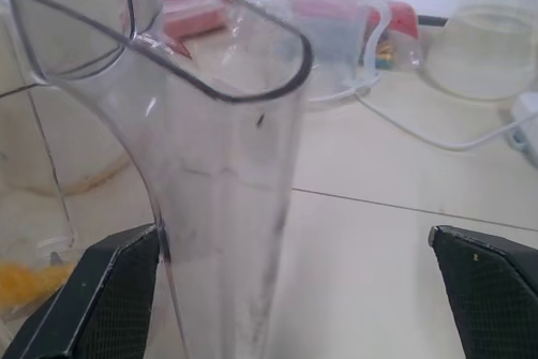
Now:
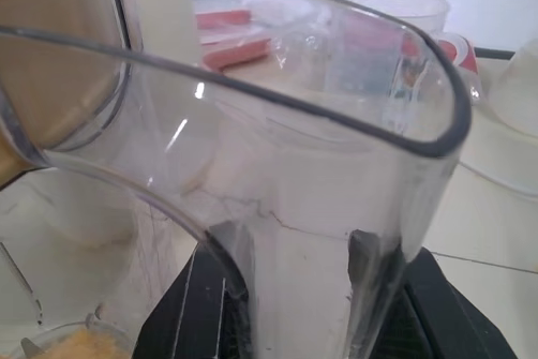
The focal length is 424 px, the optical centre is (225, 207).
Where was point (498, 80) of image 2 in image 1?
[435, 46]
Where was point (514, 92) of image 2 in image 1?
[447, 56]
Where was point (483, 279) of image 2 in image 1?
[394, 219]
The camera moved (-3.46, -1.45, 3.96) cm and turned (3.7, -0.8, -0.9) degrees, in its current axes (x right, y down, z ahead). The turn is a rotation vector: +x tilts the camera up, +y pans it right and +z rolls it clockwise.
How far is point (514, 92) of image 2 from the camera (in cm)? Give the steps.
In image 1: (447, 56)
Lens distortion: too large to triangulate
Depth ~ 37.2 cm
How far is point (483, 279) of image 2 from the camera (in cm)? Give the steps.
In image 1: (394, 219)
Lens distortion: small
Corrected for the turn = (394, 219) rotated by (-3.7, 0.8, 0.9) degrees = (401, 249)
Parallax in x = 401 - 483 = -82 px
Pixels from centre = 401 - 225 = 176 px
Depth = (focal length * move right - pixels from centre * move ahead) / parallax = (424 * (-3.46) - 176 * 3.96) / (-82) = (-1467.04 - 696.96) / (-82) = -2164 / (-82) = 26.4 cm
